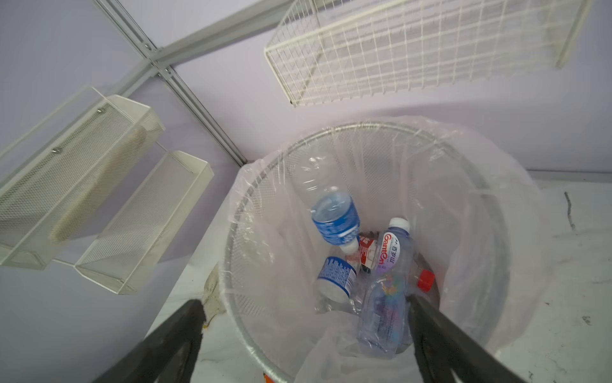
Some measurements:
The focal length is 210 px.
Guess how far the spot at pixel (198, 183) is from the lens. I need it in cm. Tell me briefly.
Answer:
The camera sees the spot at pixel (198, 183) at a depth of 56.3 cm.
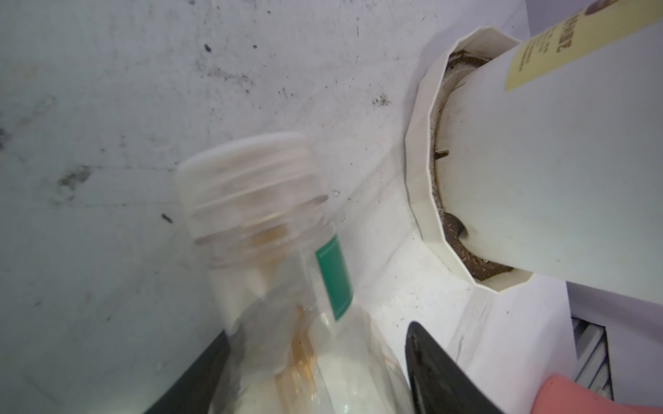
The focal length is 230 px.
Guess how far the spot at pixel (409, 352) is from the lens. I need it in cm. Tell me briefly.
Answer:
The camera sees the spot at pixel (409, 352) at a depth of 9.0 cm.
